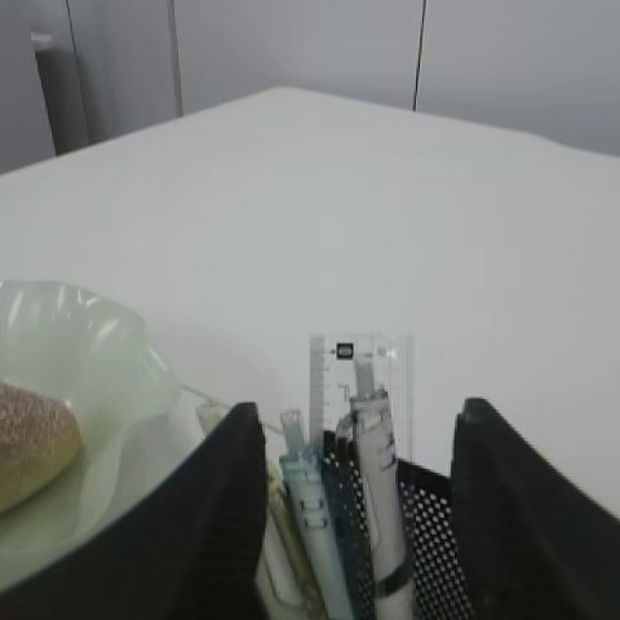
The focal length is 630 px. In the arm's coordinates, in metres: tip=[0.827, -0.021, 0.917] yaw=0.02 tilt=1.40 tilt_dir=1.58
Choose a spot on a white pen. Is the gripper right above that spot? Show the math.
White pen: pixel (380, 496)
Going straight down, the gripper lands at: (339, 595)
Error right in the picture: about 0.009 m
Error up in the picture: about 0.018 m
Picture right, in the arm's axes = (cos(yaw), sin(yaw)) = (cos(0.02), sin(0.02)) = (1.000, 0.020)
Picture up, in the arm's axes = (-sin(yaw), cos(yaw)) = (-0.020, 1.000)
Move = error right * picture right + error up * picture up = 0.009 * (1.000, 0.020) + 0.018 * (-0.020, 1.000) = (0.009, 0.018) m
Target = tip + move = (0.827, -0.021) + (0.009, 0.018) = (0.836, -0.003) m
Distance to move = sqrt(0.009^2 + 0.018^2) = 0.02012 m
Lined up (within 0.02 m)? 0.02012 >= 0.02, so no
